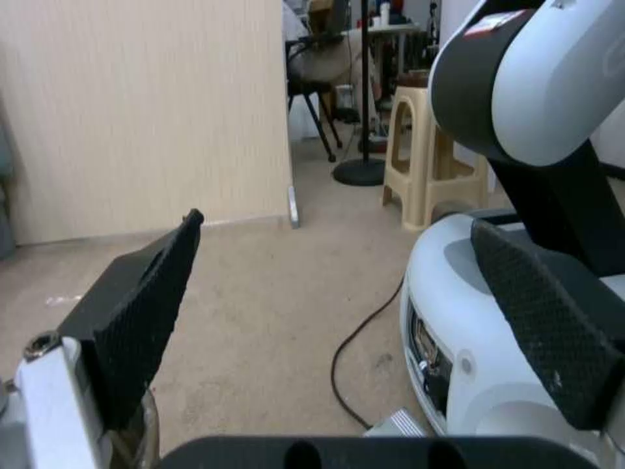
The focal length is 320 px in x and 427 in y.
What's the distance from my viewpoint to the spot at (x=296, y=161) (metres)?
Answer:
2.25 metres
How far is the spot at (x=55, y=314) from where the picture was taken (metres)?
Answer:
0.94 metres
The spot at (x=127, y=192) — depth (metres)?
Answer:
1.33 metres
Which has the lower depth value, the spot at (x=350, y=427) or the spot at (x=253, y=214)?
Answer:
the spot at (x=350, y=427)
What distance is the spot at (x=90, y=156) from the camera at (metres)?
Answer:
1.28 metres
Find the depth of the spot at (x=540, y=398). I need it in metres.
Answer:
0.37 metres
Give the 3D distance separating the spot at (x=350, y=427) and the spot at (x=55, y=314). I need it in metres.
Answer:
0.92 metres
